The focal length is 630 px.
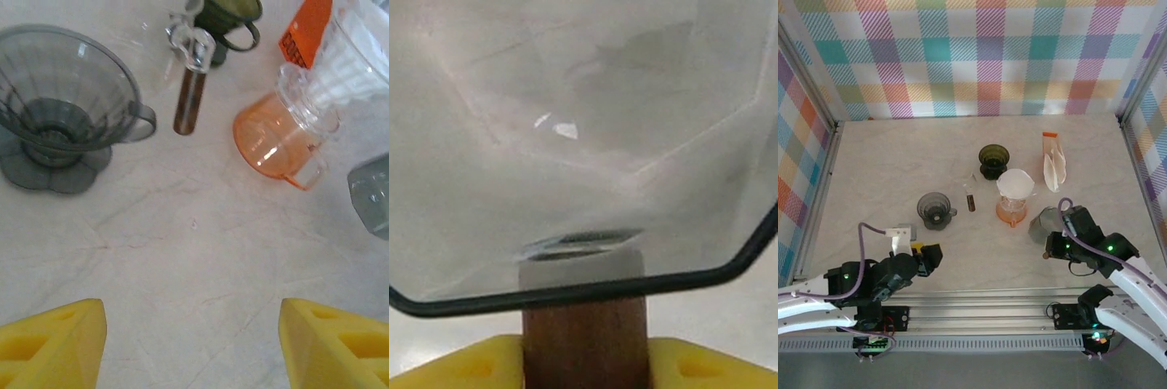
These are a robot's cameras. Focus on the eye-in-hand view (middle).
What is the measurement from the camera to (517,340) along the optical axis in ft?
0.292

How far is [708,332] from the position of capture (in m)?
0.201

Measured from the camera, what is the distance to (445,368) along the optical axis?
81 millimetres

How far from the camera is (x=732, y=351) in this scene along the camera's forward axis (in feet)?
0.656

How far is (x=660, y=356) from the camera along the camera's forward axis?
0.085 metres

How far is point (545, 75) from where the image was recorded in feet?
0.669

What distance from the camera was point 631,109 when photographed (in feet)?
0.649

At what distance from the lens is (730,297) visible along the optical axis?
0.198m

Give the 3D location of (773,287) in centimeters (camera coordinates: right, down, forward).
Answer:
(5.7, 2.7, 19.4)

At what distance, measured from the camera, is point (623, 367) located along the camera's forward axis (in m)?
0.081

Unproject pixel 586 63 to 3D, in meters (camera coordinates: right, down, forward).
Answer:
(0.001, -0.042, 0.200)

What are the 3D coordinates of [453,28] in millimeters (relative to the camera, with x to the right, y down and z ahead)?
(-44, -57, 209)
